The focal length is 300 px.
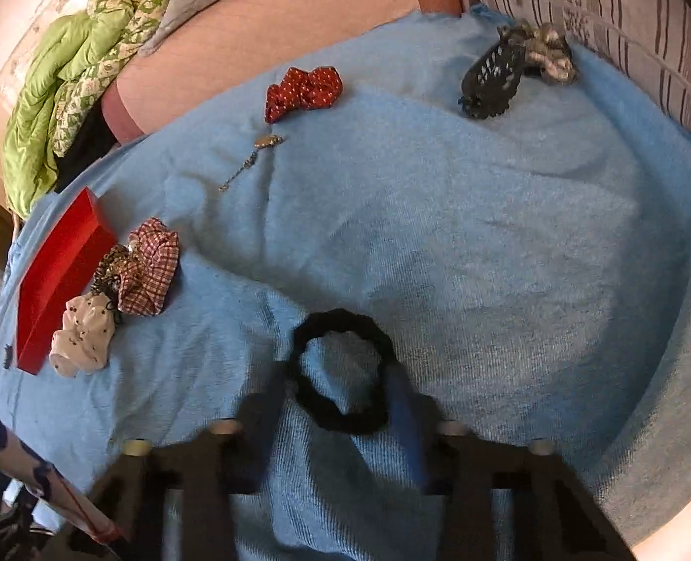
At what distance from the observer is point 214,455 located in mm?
62

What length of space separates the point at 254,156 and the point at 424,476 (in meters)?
0.29

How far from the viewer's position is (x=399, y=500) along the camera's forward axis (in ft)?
0.33

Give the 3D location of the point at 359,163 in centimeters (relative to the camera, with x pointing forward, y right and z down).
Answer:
(21.4, 1.1, -8.7)

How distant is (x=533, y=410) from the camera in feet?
0.34

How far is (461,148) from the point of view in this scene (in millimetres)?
191

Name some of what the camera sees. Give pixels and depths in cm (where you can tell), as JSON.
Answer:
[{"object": "black hair tie", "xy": [342, 376]}, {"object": "grey scrunchie", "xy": [549, 58]}, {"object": "thin chain", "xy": [253, 159]}, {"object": "red bow", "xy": [305, 92], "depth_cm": 26.0}, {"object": "dark hair clip", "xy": [492, 75], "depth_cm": 19.3}]

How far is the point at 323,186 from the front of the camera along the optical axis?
21.3 centimetres

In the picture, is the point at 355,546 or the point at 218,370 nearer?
the point at 355,546

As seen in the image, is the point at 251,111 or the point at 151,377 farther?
the point at 251,111

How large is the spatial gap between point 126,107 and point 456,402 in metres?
0.75

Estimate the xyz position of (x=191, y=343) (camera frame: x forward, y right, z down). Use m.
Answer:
(0.177, -0.101, 0.041)

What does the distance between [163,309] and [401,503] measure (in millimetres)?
207

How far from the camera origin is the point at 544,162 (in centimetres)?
16.6

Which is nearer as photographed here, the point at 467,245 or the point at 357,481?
the point at 357,481

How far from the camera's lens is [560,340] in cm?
11.3

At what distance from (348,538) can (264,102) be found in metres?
0.43

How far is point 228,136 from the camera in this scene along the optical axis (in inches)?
12.42
